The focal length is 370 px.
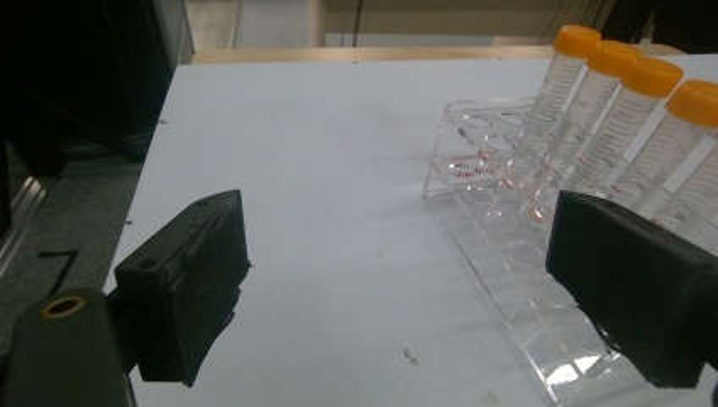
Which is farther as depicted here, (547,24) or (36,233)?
(547,24)

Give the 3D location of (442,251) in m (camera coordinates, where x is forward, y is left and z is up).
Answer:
(0.233, -0.053, -0.031)

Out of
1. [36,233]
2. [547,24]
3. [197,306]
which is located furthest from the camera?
[547,24]

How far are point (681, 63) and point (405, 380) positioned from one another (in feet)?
2.114

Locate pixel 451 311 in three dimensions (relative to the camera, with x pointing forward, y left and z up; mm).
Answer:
(202, -51, -59)

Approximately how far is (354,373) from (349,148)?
187 millimetres

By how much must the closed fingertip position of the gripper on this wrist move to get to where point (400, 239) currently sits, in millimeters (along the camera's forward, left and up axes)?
(127, -17, -22)

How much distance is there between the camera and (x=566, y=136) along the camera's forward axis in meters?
0.207

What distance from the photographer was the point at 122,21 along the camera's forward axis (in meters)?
1.103

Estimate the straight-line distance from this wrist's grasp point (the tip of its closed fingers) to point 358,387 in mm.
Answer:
101

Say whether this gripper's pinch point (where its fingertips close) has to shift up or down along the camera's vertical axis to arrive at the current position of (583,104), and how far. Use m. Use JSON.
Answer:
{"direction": "up", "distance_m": 0.055}

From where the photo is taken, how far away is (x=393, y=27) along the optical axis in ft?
5.091

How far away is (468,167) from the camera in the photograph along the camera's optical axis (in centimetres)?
29.6

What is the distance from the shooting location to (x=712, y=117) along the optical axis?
142mm

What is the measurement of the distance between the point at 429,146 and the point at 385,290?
0.158 m

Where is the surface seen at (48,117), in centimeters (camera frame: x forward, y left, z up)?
(117.5, 100.0, 27.6)

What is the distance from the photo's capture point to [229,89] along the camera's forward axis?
1.224 ft

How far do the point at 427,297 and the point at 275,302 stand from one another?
0.085 m

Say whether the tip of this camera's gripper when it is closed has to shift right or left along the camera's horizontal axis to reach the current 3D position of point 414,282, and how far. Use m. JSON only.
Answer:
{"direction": "right", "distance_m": 0.022}

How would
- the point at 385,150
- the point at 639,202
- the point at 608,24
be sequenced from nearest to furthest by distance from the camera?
1. the point at 639,202
2. the point at 385,150
3. the point at 608,24

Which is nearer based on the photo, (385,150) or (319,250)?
(319,250)

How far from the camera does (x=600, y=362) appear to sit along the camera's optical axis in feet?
0.583

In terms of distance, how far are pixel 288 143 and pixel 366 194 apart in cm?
8.7

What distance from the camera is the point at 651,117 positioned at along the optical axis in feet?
1.311

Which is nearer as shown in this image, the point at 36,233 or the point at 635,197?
the point at 635,197

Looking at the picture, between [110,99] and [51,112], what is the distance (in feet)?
0.545

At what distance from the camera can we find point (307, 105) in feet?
1.176
